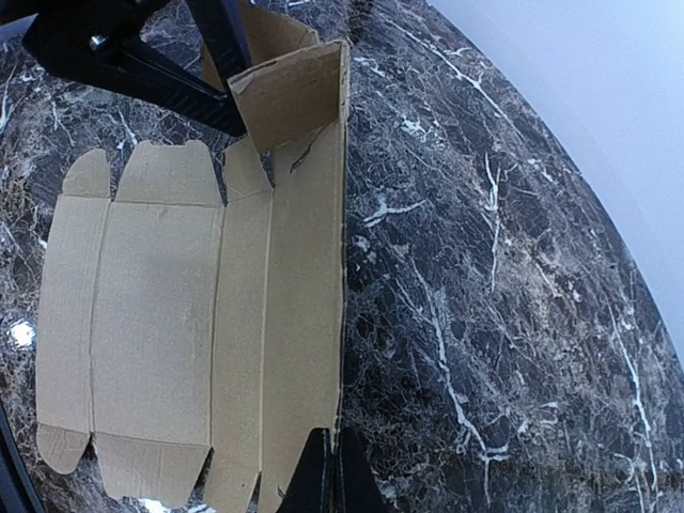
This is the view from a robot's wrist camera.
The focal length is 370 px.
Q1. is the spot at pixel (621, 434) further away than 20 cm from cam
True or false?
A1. True.

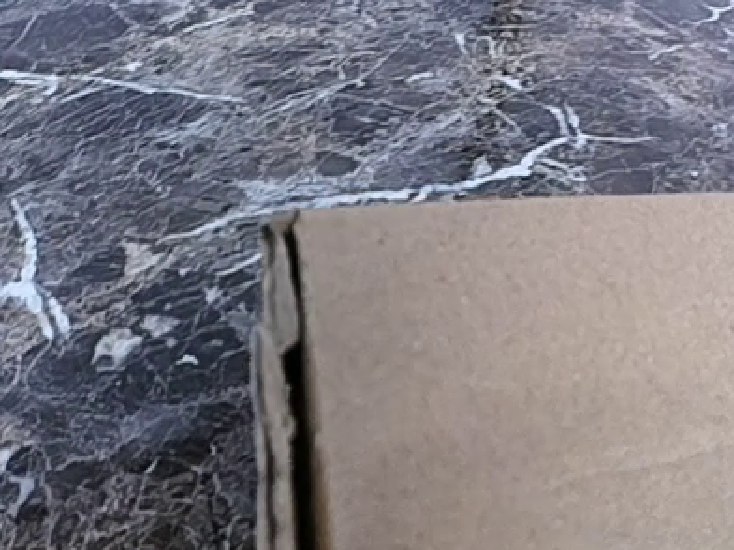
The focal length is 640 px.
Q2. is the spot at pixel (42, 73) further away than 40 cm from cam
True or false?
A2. False.

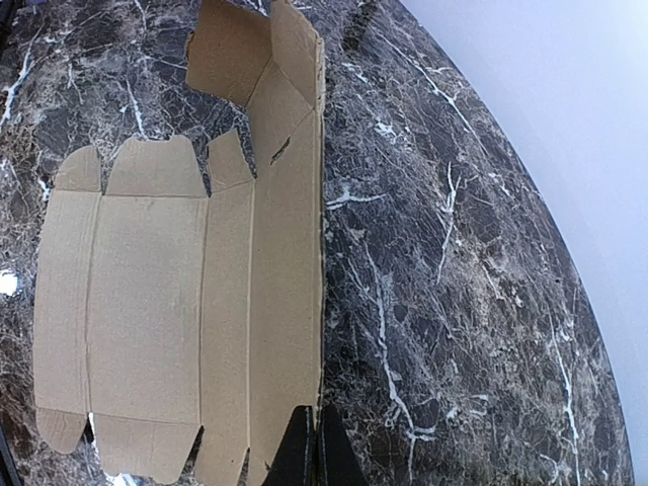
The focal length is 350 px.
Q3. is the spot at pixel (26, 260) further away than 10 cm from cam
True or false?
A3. True.

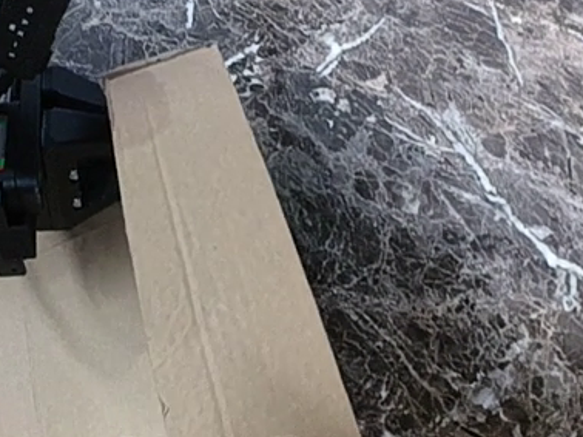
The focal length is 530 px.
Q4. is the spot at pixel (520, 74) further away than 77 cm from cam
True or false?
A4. False.

